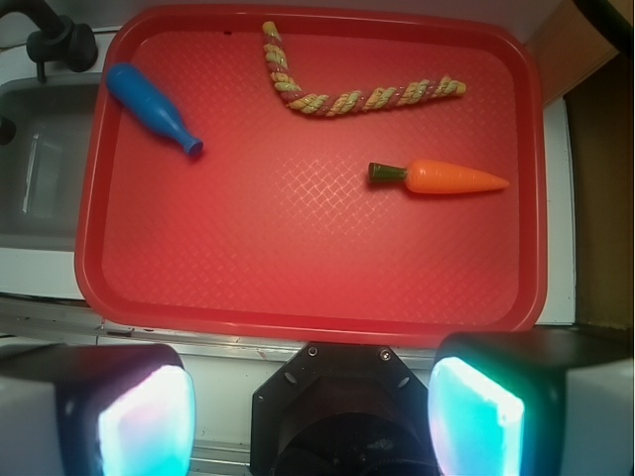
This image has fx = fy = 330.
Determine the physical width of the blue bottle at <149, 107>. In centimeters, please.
3.3 centimeters or so.
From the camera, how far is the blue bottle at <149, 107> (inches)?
Roughly 11.1 inches.
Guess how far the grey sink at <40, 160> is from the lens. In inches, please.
The grey sink at <40, 160> sits about 12.8 inches away.
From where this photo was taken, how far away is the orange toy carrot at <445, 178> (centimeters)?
That's 28.5 centimeters.
